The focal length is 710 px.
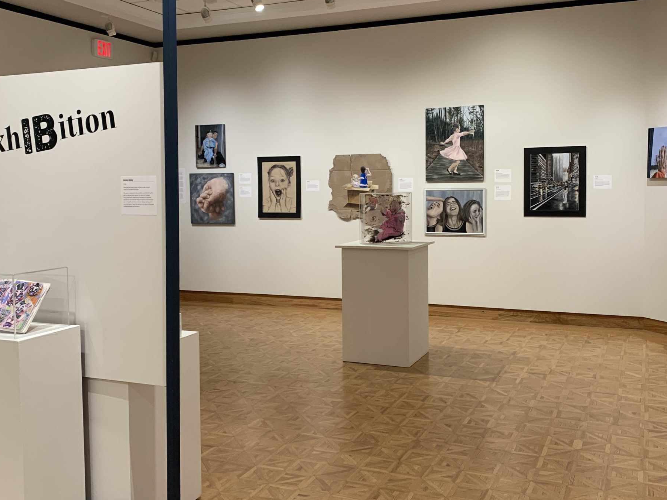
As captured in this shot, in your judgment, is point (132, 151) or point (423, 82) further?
point (423, 82)

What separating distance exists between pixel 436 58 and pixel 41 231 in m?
6.62

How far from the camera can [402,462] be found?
4.26 metres

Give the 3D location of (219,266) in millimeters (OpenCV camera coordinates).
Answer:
(-1691, 241, 10646)

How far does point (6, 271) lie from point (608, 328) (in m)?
6.77

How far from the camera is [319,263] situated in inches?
389

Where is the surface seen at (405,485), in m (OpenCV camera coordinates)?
(0.40, 1.29, 3.93)

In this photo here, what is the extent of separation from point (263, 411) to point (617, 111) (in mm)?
5478

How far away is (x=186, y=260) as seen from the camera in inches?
432

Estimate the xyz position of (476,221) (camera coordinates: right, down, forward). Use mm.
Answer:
(1799, -366, 8869)

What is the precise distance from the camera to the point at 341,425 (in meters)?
4.94

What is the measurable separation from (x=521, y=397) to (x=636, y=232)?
3527 mm

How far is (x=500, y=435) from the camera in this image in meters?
4.69

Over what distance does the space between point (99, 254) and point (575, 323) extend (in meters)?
6.63

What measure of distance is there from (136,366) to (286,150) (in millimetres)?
7146

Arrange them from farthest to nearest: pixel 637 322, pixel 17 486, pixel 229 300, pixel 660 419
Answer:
pixel 229 300
pixel 637 322
pixel 660 419
pixel 17 486

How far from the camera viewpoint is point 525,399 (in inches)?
215

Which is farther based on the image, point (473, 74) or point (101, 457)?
point (473, 74)

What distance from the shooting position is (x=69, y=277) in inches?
129

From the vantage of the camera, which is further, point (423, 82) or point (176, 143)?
point (423, 82)

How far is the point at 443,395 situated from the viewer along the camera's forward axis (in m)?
5.58

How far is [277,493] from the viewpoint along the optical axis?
387 cm

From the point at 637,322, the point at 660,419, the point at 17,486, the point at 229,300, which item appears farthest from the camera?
the point at 229,300
